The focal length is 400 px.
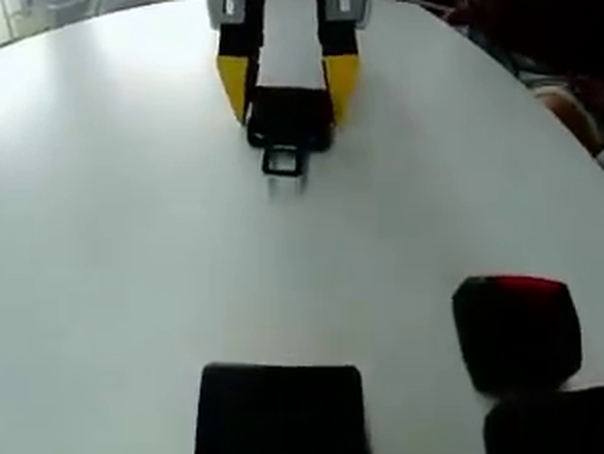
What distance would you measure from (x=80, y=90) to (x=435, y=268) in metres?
0.357

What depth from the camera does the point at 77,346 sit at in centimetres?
15.6

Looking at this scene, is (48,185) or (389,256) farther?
(48,185)

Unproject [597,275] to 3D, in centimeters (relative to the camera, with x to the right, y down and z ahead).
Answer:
(19.2, 1.7, 21.0)

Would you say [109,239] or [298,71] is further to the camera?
[298,71]

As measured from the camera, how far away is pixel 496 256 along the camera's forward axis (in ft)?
0.688

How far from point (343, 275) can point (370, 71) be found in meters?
0.253

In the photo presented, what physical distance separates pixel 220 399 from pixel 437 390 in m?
0.099

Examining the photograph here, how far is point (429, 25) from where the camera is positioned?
53.2cm

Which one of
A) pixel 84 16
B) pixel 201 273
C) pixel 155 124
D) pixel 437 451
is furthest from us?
pixel 84 16

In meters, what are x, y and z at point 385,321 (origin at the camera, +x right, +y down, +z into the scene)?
(0.038, 0.041, 0.175)

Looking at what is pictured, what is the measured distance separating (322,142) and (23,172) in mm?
217

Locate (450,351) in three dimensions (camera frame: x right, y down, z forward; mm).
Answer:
(68, 53, 166)

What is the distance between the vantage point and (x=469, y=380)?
0.513 ft

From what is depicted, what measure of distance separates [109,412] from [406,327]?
0.441 feet

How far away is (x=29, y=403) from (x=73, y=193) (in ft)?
0.459

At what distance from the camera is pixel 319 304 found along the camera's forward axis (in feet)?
0.589

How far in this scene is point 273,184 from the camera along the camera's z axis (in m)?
0.236

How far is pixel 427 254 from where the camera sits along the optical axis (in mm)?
205

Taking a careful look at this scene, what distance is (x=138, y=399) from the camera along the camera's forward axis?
0.142 metres

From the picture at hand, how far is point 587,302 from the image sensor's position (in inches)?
7.63

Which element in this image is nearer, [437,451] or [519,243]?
[437,451]

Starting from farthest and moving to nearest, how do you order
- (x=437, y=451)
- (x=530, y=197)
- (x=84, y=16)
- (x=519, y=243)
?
(x=84, y=16) > (x=530, y=197) > (x=519, y=243) > (x=437, y=451)
